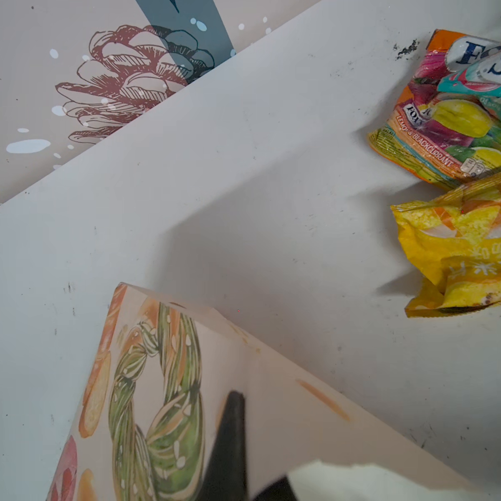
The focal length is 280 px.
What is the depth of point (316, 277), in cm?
30.8
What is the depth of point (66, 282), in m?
0.431
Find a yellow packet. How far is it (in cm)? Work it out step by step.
Pixel: (486, 241)
Endpoints: (480, 180), (490, 305)
Size in the image = √((490 - 480)² + (305 - 180)²) = 125 px
Real size ≈ 9.6 cm
Depth = focal length × real size / size in the image = 280 × 9.6 / 125 = 21.5 cm
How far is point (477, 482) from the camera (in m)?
0.227
